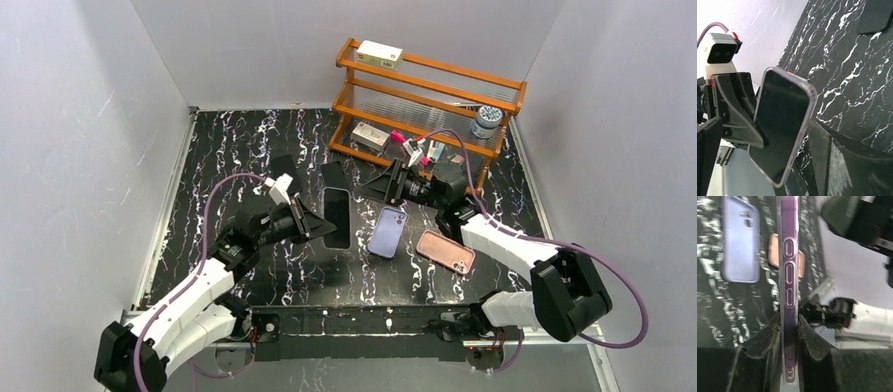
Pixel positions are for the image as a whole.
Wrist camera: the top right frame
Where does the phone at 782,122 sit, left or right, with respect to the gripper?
right
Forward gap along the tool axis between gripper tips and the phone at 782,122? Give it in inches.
1.2
